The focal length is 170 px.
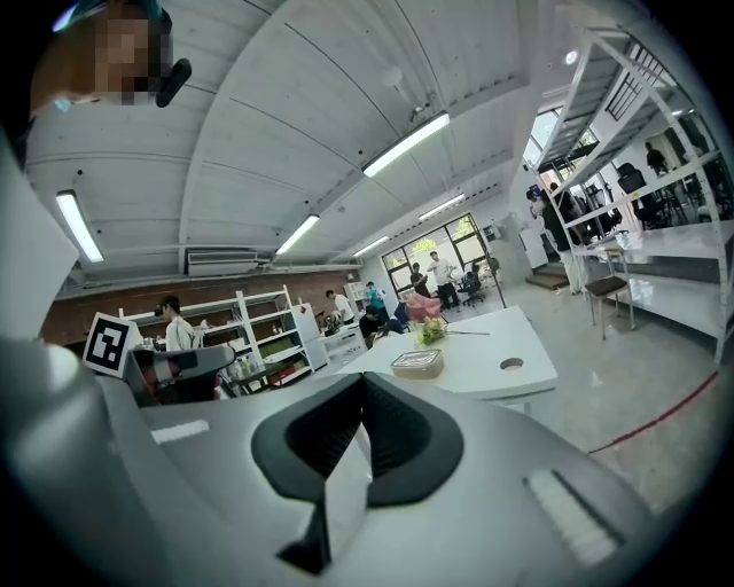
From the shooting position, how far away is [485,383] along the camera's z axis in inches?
12.86

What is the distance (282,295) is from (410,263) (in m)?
3.611

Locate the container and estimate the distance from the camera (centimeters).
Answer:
(416, 362), 48.0 centimeters

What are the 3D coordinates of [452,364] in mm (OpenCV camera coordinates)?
(273, 229, 484)

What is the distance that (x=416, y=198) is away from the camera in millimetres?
3598

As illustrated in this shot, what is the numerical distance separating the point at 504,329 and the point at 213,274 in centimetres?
429.2

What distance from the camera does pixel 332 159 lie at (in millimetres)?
1933

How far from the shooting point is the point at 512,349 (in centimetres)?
39.2

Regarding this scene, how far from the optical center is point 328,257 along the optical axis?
5.109m

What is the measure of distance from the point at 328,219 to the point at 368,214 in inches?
36.75

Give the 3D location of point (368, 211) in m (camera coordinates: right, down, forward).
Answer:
(0.088, -1.697, 3.546)

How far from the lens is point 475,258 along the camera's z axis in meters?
4.390

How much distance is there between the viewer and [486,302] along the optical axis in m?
3.533

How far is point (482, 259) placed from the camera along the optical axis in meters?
4.282

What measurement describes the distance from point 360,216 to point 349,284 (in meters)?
2.156

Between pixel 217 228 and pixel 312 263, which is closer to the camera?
pixel 217 228

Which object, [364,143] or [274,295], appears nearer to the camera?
[364,143]

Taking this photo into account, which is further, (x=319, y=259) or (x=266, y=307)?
(x=319, y=259)
